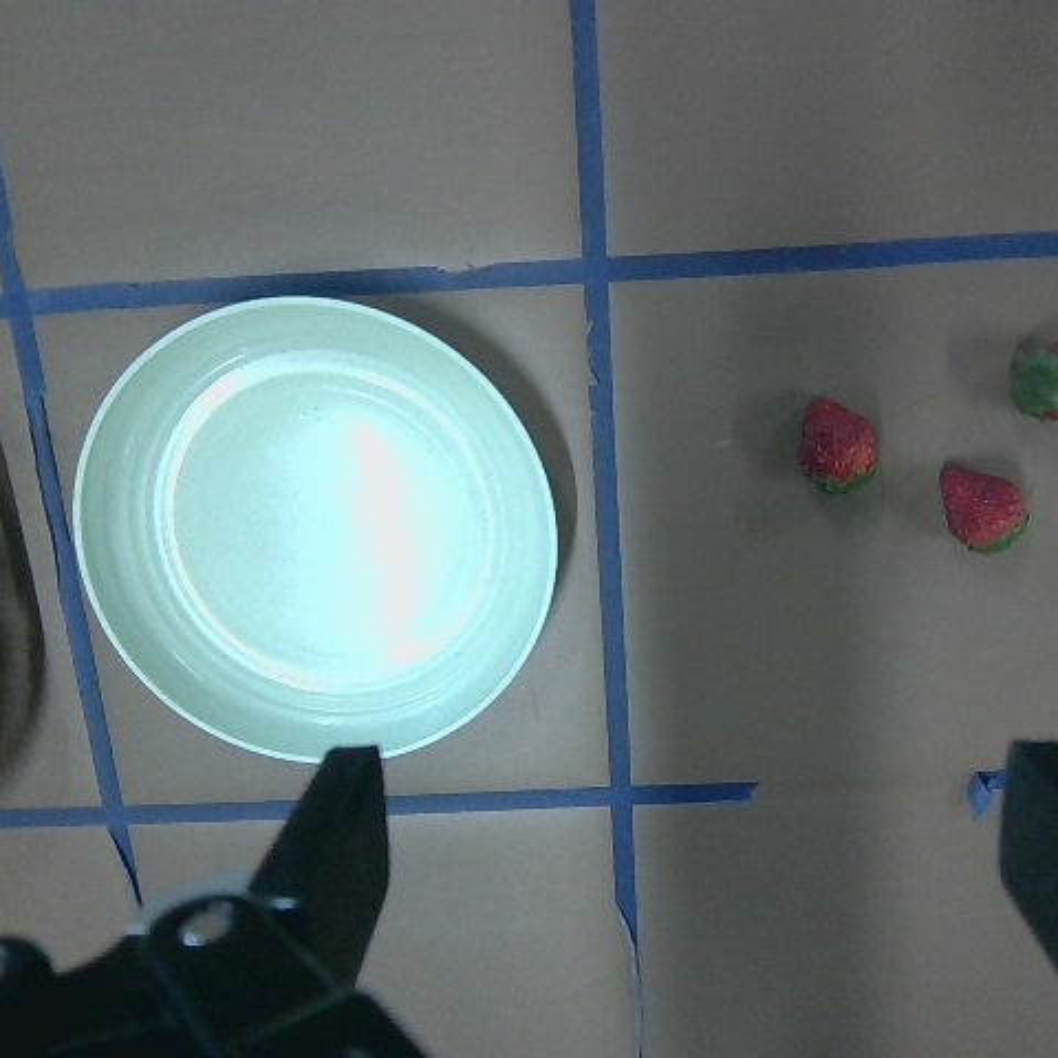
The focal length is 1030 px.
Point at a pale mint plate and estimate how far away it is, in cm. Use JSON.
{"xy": [318, 512], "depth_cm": 43.5}
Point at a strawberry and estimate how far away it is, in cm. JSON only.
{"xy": [836, 439], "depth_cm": 40.4}
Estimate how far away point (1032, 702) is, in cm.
46.2
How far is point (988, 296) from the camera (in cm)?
41.6
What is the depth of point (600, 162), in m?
0.404
